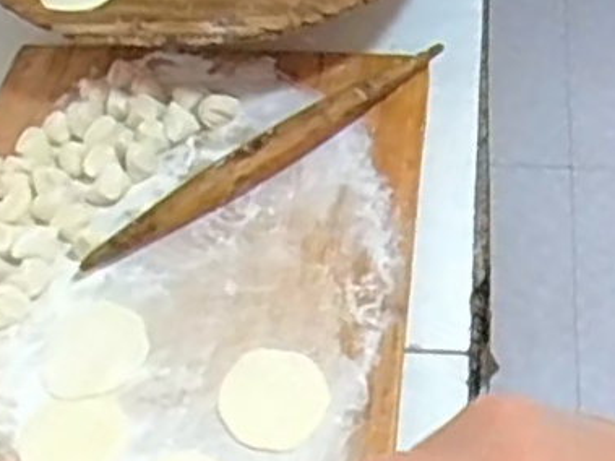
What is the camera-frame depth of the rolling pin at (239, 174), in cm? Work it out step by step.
Opposite edges: (90, 272), (399, 55)
Physical size across the view ≈ 30.0 cm
Apparent size = √((399 - 90)² + (272 - 55)²) = 378 px
Focal length ≈ 990 px
Distance from the camera = focal length · physical size / apparent size = 990 · 30.0 / 378 = 78.6 cm
